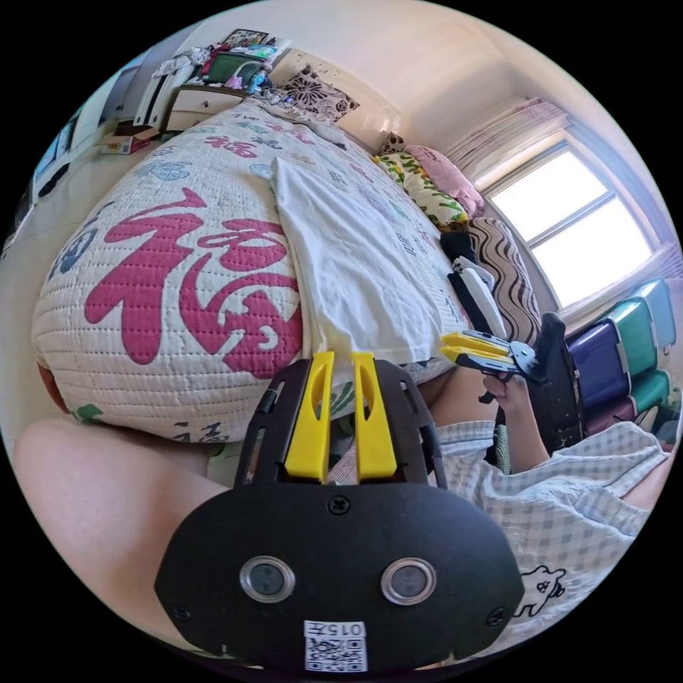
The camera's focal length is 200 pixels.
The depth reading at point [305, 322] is 0.161 metres.
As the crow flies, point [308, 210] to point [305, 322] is 0.176 metres.
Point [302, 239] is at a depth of 0.186 metres.
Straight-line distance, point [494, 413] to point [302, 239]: 0.598 metres.
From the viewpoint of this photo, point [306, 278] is 0.170 metres away.
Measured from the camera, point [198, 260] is 0.108 metres away.
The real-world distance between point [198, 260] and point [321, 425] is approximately 0.134 metres.
